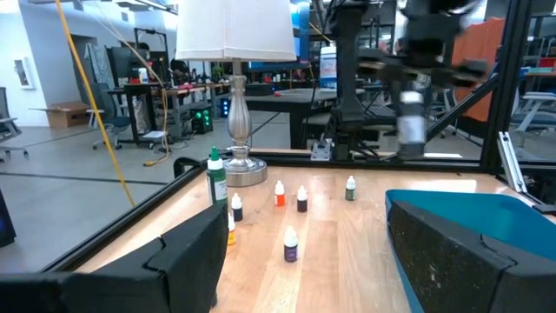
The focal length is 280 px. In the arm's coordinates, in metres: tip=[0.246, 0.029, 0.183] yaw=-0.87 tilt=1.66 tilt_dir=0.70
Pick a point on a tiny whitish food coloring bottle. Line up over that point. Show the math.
Tiny whitish food coloring bottle: pixel (290, 236)
Where the gripper would land: below the image
Gap right in the image ~ -0.001 m
Gap up in the image ~ 0.241 m
Image right, in the arm's axes = (cos(yaw), sin(yaw)) = (cos(-0.87), sin(-0.87)) = (0.645, -0.764)
Image up, in the arm's axes = (-sin(yaw), cos(yaw)) = (0.764, 0.645)
Move = gap right * image right + gap up * image up = -0.001 * (0.645, -0.764) + 0.241 * (0.764, 0.645) = (0.183, 0.156) m
Target = tip + move = (0.246, 0.029) + (0.183, 0.156) = (0.429, 0.185) m
Length of the move = sqrt(0.183**2 + 0.156**2) = 0.240 m
Lined up already (within 0.02 m)? 0.240 >= 0.02, so no
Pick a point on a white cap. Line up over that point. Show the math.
White cap: pixel (236, 200)
Where the gripper would land: below the image
Gap right in the image ~ -0.090 m
Gap up in the image ~ 0.354 m
Image right, in the arm's axes = (cos(yaw), sin(yaw)) = (cos(-0.87), sin(-0.87)) = (0.645, -0.764)
Image up, in the arm's axes = (-sin(yaw), cos(yaw)) = (0.764, 0.645)
Move = gap right * image right + gap up * image up = -0.090 * (0.645, -0.764) + 0.354 * (0.764, 0.645) = (0.212, 0.297) m
Target = tip + move = (0.246, 0.029) + (0.212, 0.297) = (0.458, 0.326) m
Length of the move = sqrt(0.212**2 + 0.297**2) = 0.365 m
Lined up already (within 0.02 m)? 0.365 >= 0.02, so no
